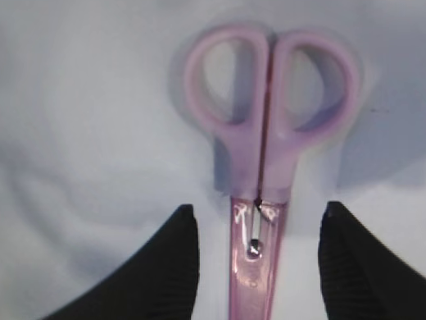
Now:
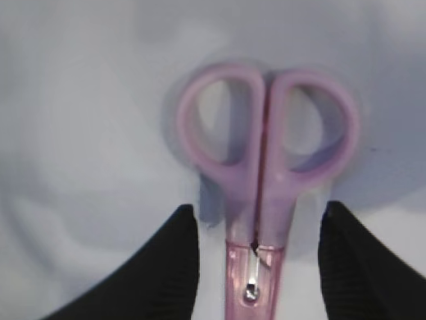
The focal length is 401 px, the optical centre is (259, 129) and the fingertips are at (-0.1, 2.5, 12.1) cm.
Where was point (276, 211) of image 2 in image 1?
[279, 168]
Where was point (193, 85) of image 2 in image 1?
[200, 47]
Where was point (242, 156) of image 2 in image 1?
[247, 115]
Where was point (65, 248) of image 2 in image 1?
[73, 220]
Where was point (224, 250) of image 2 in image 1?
[228, 215]
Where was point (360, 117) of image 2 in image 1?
[359, 79]
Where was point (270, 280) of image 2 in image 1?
[273, 235]
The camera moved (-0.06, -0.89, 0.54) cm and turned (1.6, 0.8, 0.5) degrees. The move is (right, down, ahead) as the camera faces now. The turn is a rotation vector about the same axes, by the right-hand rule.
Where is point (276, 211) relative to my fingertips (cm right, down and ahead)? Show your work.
In image 1: (279, 168)
Lens distortion: small
With the camera's turn undone = (279, 168) rotated by (-1.6, -0.8, -0.5) degrees = (274, 179)
Parallax in y = 179 - 211 = -32 px
Pixels from centre = 179 - 129 = 50 px
Depth = (focal length * move down - pixels from centre * move ahead) / parallax = (401 * (-0.89) - 50 * 0.54) / (-32) = (-356.89 - 27) / (-32) = -383.89 / (-32) = 12.0 cm
Right of the camera = (x - centre x) * depth / focal length = (276 - 259) * 12.0 / 401 = 0.5 cm
Down from the camera = (y - centre y) * depth / focal length = (211 - 129) * 12.0 / 401 = 2.5 cm
From the fingertips = (right, down, depth) - fingertips = (0.5, 2.5, 12.0) - (-0.1, 2.5, 12.1) = (0.6, 0.0, -0.1) cm
Between the fingers? yes
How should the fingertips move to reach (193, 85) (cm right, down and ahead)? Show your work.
In image 1: (200, 47)
Lens distortion: small
With the camera's turn undone = (200, 47) rotated by (-1.6, -0.8, -0.5) degrees = (194, 59)
Parallax in y = 59 - 85 = -26 px
Pixels from centre = 59 - 129 = -70 px
Depth = (focal length * move down - pixels from centre * move ahead) / parallax = (401 * (-0.89) - (-70) * 0.54) / (-26) = (-356.89 - (-37.8)) / (-26) = -319.09 / (-26) = 12.3 cm
Right of the camera = (x - centre x) * depth / focal length = (193 - 259) * 12.3 / 401 = -2.0 cm
Down from the camera = (y - centre y) * depth / focal length = (85 - 129) * 12.3 / 401 = -1.3 cm
From the fingertips = (right, down, depth) - fingertips = (-2.0, -1.3, 12.3) - (-0.1, 2.5, 12.1) = (-1.9, -3.8, 0.2) cm
Between the fingers? no
